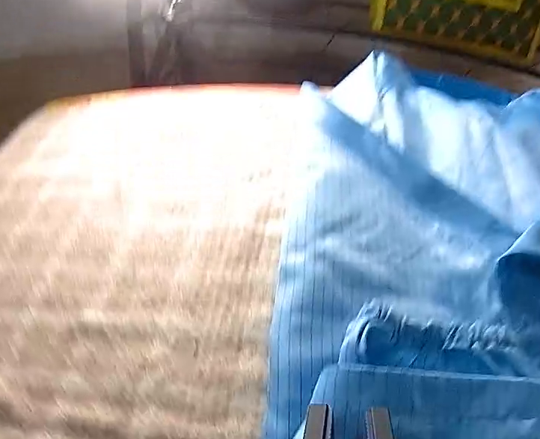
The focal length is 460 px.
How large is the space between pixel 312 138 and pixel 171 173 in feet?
0.353

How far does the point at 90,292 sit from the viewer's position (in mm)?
260

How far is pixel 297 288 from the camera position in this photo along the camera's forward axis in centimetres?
24.1

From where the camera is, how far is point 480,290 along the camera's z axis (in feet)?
0.765

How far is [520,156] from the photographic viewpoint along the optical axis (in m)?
0.329

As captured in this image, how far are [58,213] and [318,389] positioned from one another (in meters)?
0.244

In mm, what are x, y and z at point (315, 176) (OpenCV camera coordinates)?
(30, -29, 304)

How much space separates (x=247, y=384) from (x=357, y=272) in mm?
88

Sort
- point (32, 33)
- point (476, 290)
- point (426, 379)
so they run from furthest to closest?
point (32, 33) > point (476, 290) > point (426, 379)

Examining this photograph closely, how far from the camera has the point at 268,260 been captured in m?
0.267

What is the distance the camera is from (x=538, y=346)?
0.199 metres

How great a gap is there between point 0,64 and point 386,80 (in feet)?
4.875

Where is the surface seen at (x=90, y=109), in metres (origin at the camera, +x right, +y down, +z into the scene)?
(-0.189, -0.121, 0.450)

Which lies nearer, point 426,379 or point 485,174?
point 426,379

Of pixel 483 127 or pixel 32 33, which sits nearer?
pixel 483 127

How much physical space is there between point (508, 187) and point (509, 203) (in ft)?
0.051

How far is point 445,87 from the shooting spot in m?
0.440

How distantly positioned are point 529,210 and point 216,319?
0.749 feet

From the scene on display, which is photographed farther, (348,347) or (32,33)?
(32,33)

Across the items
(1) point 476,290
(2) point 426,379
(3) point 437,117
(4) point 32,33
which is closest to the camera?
(2) point 426,379

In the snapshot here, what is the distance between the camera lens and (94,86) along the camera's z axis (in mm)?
1137

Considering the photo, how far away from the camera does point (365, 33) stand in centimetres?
84.4

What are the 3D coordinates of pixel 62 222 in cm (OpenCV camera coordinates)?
(-15.3, -0.4, 31.4)
